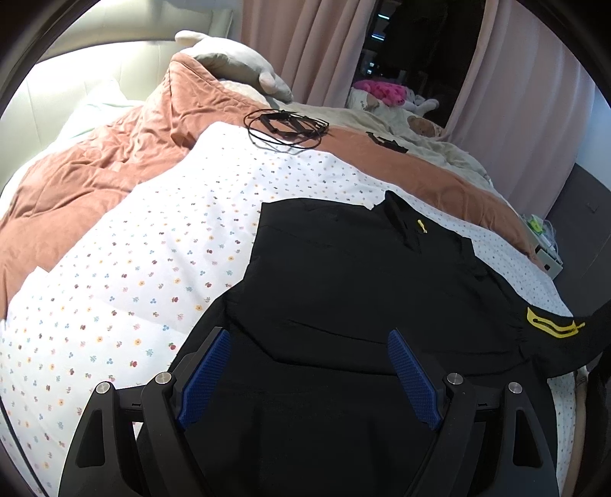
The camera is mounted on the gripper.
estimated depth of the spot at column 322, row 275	10.8 in
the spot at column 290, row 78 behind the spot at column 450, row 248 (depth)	24.5 in
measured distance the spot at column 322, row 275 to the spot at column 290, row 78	52.0 in
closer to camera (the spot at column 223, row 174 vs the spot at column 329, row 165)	The spot at column 223, row 174
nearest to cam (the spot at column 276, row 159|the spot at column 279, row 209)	The spot at column 279, row 209
